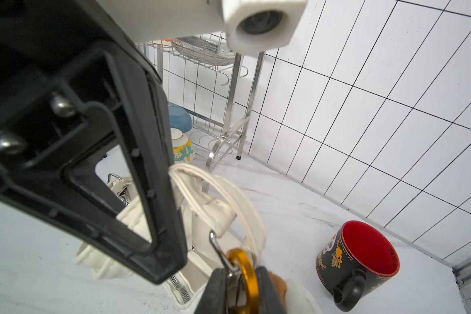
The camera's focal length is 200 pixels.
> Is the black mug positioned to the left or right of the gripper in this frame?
right
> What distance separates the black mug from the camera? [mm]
352 mm
